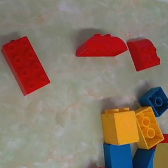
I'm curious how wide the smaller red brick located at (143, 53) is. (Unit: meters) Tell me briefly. 0.038 meters, roughly.
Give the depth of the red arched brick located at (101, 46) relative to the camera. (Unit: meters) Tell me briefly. It's 0.290 meters away.
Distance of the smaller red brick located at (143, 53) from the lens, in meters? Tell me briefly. Somewhere near 0.328 meters.
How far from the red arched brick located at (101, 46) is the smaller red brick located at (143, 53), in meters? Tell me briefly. Straight line: 0.078 meters.
